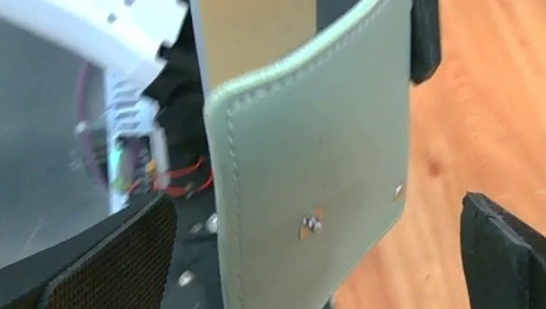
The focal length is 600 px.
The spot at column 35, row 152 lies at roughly 0.55 m from the camera.
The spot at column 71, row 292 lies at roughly 0.10 m from the camera.
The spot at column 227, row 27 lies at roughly 0.18 m from the camera.
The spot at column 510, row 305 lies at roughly 0.10 m from the camera.
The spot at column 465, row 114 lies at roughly 0.55 m from the camera.
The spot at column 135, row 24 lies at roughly 0.40 m from the camera.
